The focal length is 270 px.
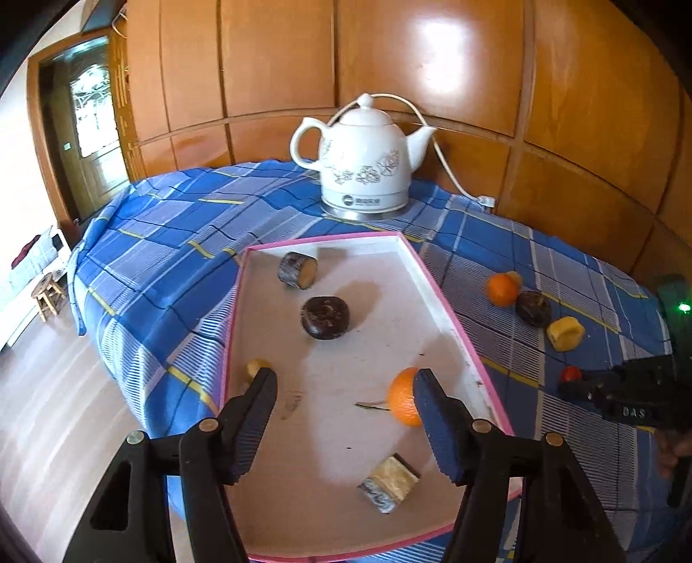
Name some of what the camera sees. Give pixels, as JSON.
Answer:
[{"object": "tray", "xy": [459, 321]}]

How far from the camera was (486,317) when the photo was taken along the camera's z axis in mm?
254

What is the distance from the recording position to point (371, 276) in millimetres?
294

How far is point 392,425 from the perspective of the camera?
0.575 feet

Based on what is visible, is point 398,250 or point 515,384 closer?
point 515,384

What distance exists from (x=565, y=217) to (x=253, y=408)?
60.4 centimetres

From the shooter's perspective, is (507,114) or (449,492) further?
(507,114)

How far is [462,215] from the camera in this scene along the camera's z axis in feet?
1.374

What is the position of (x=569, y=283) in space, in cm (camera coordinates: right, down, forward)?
(34.9, -2.9, 30.2)

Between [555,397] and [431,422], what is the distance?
0.201 m

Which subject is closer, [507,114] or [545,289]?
[545,289]

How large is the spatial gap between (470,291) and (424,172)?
13.22 inches

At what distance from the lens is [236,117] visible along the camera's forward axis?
58.1cm

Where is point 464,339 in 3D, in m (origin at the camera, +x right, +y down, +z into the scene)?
(0.096, 0.030, 0.198)

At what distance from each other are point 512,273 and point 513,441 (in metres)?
0.277

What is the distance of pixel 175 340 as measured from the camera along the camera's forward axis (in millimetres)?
225

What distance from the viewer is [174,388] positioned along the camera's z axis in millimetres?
194

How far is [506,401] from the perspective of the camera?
18.4 centimetres
